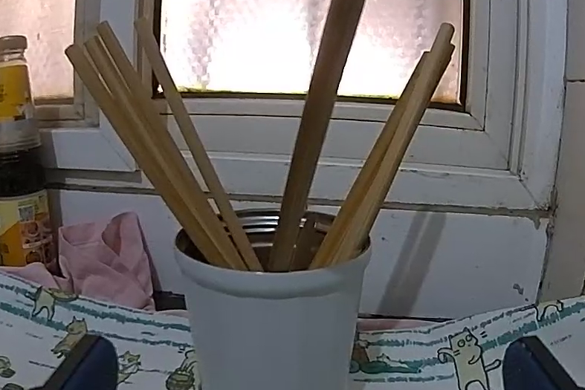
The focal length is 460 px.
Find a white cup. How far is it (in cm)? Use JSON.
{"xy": [271, 336], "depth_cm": 17.8}
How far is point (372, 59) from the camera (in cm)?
42.8
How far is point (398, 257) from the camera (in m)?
0.367
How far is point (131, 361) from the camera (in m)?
0.292
